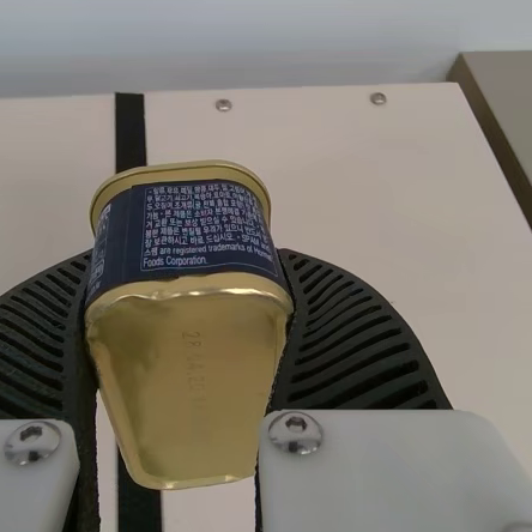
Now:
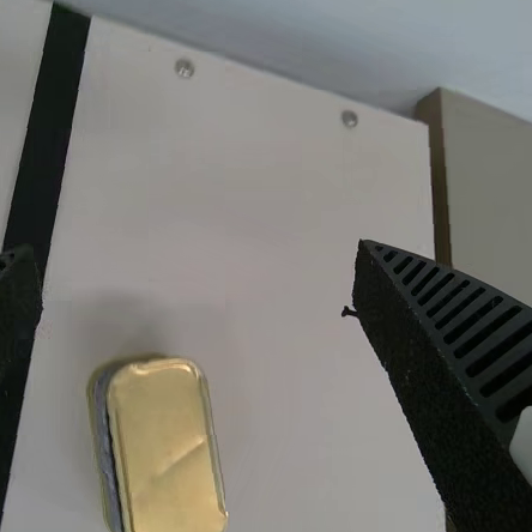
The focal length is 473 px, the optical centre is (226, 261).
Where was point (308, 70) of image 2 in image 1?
[333, 82]
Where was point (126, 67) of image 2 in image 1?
[178, 119]
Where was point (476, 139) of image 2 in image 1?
[515, 82]
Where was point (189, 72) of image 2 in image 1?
[228, 107]
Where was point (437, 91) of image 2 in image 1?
[460, 56]
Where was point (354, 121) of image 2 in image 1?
[382, 99]
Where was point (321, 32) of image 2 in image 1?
[331, 45]
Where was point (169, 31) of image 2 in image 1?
[208, 92]
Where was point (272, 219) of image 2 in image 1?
[332, 196]
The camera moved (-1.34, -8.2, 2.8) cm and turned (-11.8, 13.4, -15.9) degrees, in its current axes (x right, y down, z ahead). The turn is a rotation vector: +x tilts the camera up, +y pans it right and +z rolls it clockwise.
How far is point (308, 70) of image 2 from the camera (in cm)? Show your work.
Same point in image 1: (333, 82)
Lens distortion: small
Without the rotation = (333, 82) rotated by (11.8, -13.4, 15.9) degrees = (288, -5)
Shift in y = -5 - 70 = -75 px
Pixels from centre = -5 - 261 = -266 px
Depth = (focal length * move down - pixels from centre * move ahead) / shift = (473 * (-8.2) - (-266) * 2.8) / (-75) = (-3878.6 - (-744.8)) / (-75) = -3133.8 / (-75) = 41.8 cm
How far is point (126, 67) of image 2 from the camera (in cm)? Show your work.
Same point in image 1: (178, 119)
Lens distortion: small
Without the rotation = (178, 119) rotated by (11.8, -13.4, 15.9) degrees = (115, -30)
Shift in y = -30 - 67 = -97 px
Pixels from centre = -30 - 261 = -291 px
Depth = (focal length * move down - pixels from centre * move ahead) / shift = (473 * (-8.2) - (-291) * 2.8) / (-97) = (-3878.6 - (-814.8)) / (-97) = -3063.8 / (-97) = 31.6 cm
